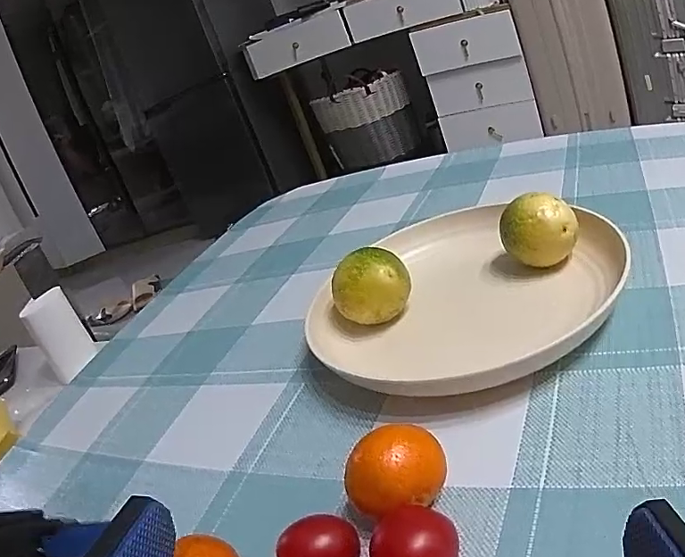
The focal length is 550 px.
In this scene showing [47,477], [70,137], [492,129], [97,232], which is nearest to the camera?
[47,477]

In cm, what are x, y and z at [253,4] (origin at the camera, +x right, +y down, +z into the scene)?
(-44.9, -132.7, 239.6)

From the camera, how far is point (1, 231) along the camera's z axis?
339.2cm

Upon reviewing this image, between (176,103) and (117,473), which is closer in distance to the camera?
(117,473)

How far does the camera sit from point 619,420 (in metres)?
0.22

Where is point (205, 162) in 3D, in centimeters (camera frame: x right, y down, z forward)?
(-65.8, -56.2, 254.2)

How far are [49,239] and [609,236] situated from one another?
3.97m

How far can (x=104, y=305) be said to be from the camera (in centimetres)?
254.1

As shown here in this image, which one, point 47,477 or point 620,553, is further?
point 47,477

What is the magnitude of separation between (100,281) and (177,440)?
9.885 ft

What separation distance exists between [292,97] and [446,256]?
2.08m

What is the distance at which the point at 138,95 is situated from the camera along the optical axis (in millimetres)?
2528

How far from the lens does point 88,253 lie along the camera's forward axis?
349.6 centimetres

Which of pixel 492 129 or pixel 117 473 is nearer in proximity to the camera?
pixel 117 473

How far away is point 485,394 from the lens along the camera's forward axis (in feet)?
0.88

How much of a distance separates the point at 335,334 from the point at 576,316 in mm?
148

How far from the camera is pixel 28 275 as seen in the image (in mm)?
1762

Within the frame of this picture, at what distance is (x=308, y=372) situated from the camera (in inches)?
13.76

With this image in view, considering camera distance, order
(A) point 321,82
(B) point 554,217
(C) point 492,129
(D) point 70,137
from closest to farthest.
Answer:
(B) point 554,217 → (C) point 492,129 → (A) point 321,82 → (D) point 70,137

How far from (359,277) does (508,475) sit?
16.0 cm

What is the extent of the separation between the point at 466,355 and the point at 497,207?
159 mm

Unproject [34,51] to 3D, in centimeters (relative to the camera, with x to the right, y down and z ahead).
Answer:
(-192.2, -146.1, 281.0)

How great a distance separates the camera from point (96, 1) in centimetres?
241.3
